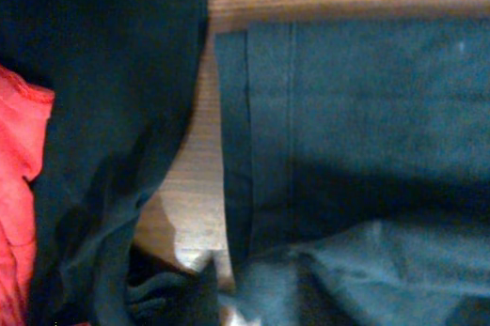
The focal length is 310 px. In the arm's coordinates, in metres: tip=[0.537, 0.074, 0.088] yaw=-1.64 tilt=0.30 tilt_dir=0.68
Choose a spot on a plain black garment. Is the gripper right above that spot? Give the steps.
Plain black garment: pixel (391, 115)
Going straight down, the gripper lands at: (288, 180)
Offset right in the image ≈ 0.053 m
Offset up in the image ≈ 0.040 m
Image right, in the arm's axes = (cos(yaw), sin(yaw)) = (cos(-1.64), sin(-1.64)) = (-0.069, -0.998)
Image up, in the arm's axes = (-sin(yaw), cos(yaw)) = (0.998, -0.069)
Move = offset right · image right + offset up · image up = 0.053 · (-0.069, -0.998) + 0.040 · (0.998, -0.069) = (0.036, -0.056) m
Goal = tip + move = (0.537, 0.074) + (0.036, -0.056) = (0.573, 0.018) m
Distance to move = √(0.036² + (-0.056)²) = 0.067 m
Lined up (within 0.02 m)? 0.067 ≥ 0.02, so no
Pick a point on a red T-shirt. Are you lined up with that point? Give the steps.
Red T-shirt: pixel (5, 105)
Going straight down, the gripper lands at: (288, 180)
Offset right in the image ≈ -0.157 m
Offset up in the image ≈ 0.041 m
Image right, in the arm's axes = (cos(yaw), sin(yaw)) = (cos(-1.64), sin(-1.64)) = (-0.069, -0.998)
Image up, in the arm's axes = (-sin(yaw), cos(yaw)) = (0.998, -0.069)
Move = offset right · image right + offset up · image up = -0.157 · (-0.069, -0.998) + 0.041 · (0.998, -0.069) = (0.052, 0.154) m
Goal = tip + move = (0.537, 0.074) + (0.052, 0.154) = (0.589, 0.228) m
Distance to move = √(0.052² + 0.154²) = 0.163 m
Lined up (within 0.02 m)? 0.163 ≥ 0.02, so no
